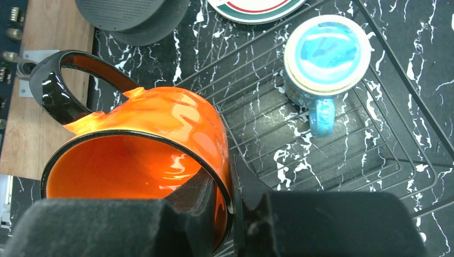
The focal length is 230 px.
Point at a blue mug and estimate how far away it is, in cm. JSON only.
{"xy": [326, 53], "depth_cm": 23.1}
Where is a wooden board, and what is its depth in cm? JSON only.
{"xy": [59, 29], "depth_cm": 47.6}
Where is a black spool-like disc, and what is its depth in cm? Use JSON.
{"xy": [128, 16], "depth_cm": 37.6}
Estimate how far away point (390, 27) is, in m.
0.344
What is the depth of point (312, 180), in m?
0.362
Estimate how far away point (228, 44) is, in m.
0.403
